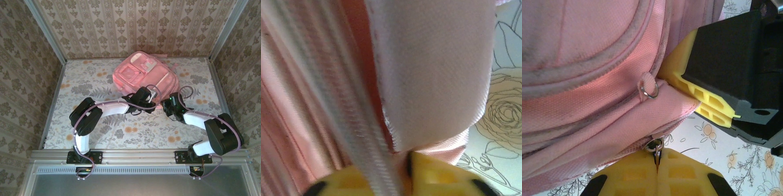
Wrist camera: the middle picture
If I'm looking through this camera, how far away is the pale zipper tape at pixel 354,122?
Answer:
approx. 2.6 in
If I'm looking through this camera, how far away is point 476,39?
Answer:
approx. 2.7 in
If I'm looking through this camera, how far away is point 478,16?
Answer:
approx. 2.6 in
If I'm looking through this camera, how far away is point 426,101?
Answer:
approx. 2.8 in
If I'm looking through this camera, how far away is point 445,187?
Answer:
approx. 2.3 in
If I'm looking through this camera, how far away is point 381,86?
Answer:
approx. 2.7 in
